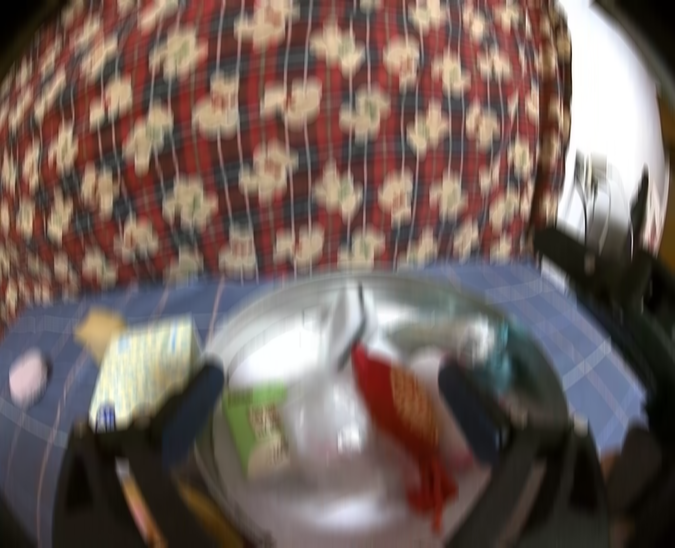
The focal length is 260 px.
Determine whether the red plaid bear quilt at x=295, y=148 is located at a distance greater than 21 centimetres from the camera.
Yep
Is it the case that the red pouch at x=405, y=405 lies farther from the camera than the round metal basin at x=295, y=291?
Nope
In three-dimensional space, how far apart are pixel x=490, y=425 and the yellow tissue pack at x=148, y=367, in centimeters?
21.0
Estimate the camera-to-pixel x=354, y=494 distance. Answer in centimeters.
11.0
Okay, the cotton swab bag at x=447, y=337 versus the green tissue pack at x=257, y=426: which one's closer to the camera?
green tissue pack
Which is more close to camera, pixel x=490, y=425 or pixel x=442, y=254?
pixel x=490, y=425
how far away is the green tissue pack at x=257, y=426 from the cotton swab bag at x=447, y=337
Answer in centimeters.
16.0
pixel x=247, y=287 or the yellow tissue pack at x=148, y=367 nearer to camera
yellow tissue pack at x=148, y=367
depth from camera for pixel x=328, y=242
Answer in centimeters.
38.3
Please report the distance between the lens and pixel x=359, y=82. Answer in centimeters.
25.2
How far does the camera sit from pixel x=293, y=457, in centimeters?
12.6
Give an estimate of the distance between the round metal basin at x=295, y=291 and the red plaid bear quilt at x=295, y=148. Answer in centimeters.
18.4
